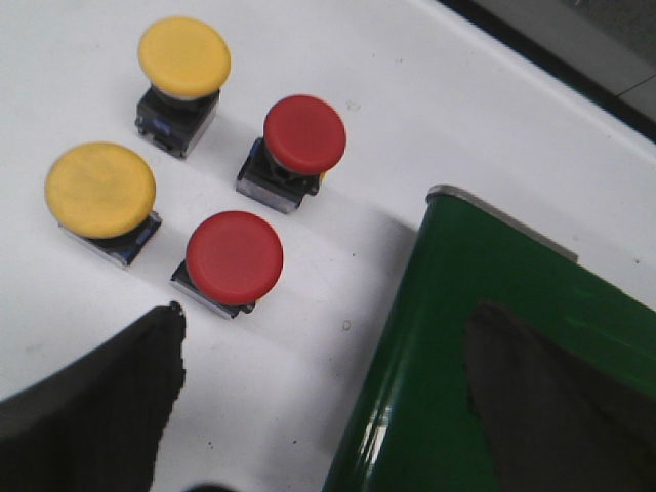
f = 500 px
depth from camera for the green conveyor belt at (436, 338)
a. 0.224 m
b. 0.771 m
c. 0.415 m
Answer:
a
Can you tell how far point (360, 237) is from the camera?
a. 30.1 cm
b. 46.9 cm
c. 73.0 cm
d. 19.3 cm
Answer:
a
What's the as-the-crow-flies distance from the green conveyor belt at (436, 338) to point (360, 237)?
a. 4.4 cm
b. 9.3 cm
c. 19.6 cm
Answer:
b
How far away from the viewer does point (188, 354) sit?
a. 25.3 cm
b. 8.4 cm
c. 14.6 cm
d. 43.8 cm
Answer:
a
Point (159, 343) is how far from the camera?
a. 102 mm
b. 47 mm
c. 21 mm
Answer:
a
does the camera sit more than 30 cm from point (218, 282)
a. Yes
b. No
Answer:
b
